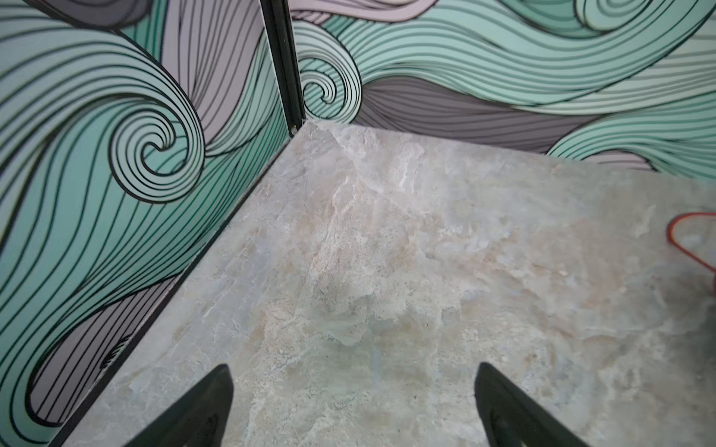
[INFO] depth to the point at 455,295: 10.2 in
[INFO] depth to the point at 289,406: 8.0 in
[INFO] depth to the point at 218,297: 10.3 in
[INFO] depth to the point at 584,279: 10.5 in
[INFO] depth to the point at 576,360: 8.7 in
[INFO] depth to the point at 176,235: 12.4 in
